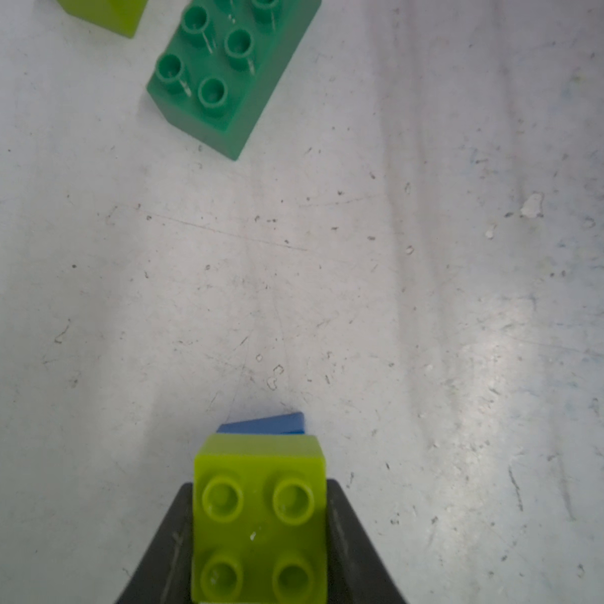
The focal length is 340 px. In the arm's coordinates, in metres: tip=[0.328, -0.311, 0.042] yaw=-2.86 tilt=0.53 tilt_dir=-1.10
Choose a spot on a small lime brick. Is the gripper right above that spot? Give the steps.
Small lime brick: pixel (259, 523)
Where the gripper would land: (257, 495)
Offset right in the picture ≈ 0.002 m
Offset up in the picture ≈ 0.005 m (measured parallel to the ground, though from here the point appears below the landing spot)
Picture right, in the arm's axes = (cos(yaw), sin(yaw)) = (cos(-2.86), sin(-2.86)) = (-0.961, -0.278)
Picture up, in the arm's axes = (-sin(yaw), cos(yaw)) = (0.278, -0.961)
Move = offset right × picture right + offset up × picture up = 0.002 × (-0.961, -0.278) + 0.005 × (0.278, -0.961) = (-0.001, -0.005) m
Target = tip + move = (0.328, -0.311) + (-0.001, -0.005) = (0.327, -0.316) m
Length of the move = √((-0.001)² + (-0.005)²) = 0.005 m
Lined up (within 0.02 m)? 0.005 < 0.02, so yes
